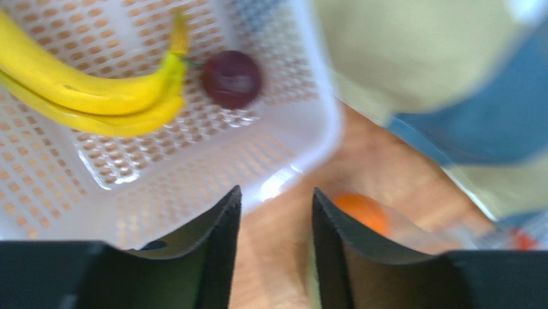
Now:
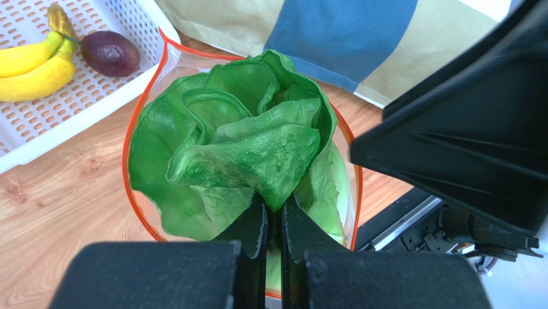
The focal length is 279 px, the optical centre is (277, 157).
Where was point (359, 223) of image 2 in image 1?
hidden
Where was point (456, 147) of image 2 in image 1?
out of view
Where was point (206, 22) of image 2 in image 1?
[353, 78]
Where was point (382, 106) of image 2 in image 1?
[460, 186]
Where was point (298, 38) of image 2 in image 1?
[440, 125]
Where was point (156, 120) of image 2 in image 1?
out of view
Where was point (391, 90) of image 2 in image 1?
[481, 180]
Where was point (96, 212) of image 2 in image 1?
hidden
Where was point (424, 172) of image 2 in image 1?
moved
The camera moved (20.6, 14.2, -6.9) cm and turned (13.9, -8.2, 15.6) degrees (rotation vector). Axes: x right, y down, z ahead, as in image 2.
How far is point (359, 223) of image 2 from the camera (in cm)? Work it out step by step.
In image 1: hidden, so can't triangulate
Estimated depth ≈ 44.9 cm
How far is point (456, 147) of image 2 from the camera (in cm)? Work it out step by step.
In image 1: out of view, so can't triangulate
Estimated depth ≈ 11.0 cm
